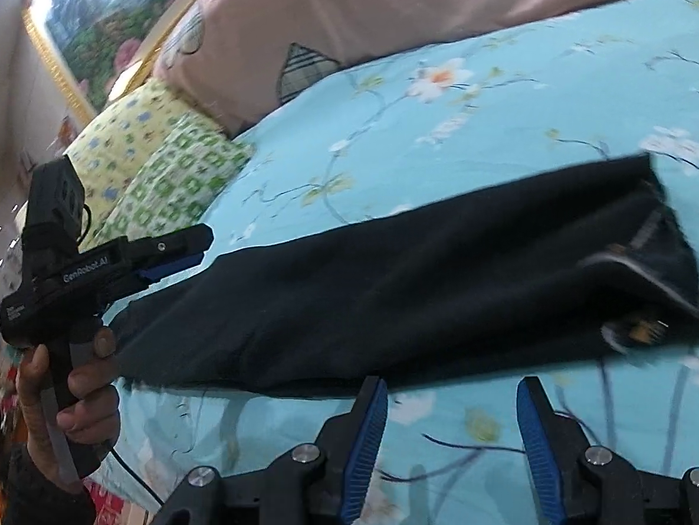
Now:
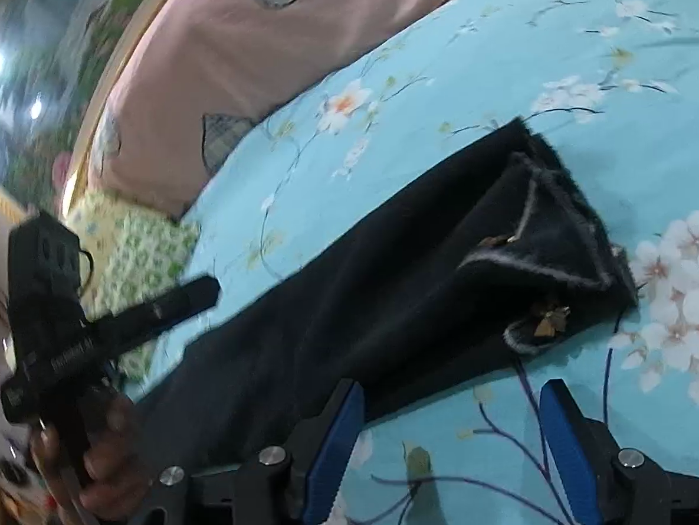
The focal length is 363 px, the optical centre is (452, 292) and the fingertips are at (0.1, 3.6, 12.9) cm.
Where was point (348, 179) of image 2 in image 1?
[436, 149]
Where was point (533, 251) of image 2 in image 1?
[657, 268]
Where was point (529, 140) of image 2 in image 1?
[651, 174]
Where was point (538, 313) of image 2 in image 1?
[635, 321]
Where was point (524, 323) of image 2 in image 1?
[619, 326]
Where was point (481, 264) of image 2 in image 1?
[610, 263]
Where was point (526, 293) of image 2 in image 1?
[630, 301]
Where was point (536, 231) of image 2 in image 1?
[653, 253]
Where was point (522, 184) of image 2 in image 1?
[645, 210]
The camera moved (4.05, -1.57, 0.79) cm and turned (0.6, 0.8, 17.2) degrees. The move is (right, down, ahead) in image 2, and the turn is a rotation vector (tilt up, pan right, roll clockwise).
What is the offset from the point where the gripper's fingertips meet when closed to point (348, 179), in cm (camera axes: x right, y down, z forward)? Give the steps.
In image 1: (436, 149)
Lens distortion: too large to triangulate
Estimated depth ≈ 32.3 cm
Right of the camera ≈ -9.9 cm
Down from the camera ≈ -10.7 cm
Offset = (right, down, depth) − fingertips = (-9.9, -10.7, 32.3) − (0.1, 3.6, 12.9) = (-10.0, -14.3, 19.4) cm
Between the fingers? no
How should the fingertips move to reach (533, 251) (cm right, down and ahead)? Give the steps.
In image 1: (657, 268)
Lens distortion: too large to triangulate
Estimated depth ≈ 11.4 cm
Right of the camera = (x − centre x) × depth ÷ focal length = (533 − 452) × 11.4 ÷ 363 = 2.5 cm
Down from the camera = (y − centre y) × depth ÷ focal length = (251 − 292) × 11.4 ÷ 363 = -1.3 cm
Offset = (right, down, depth) − fingertips = (2.5, -1.3, 11.4) − (0.1, 3.6, 12.9) = (2.4, -4.9, -1.5) cm
Between the fingers? no
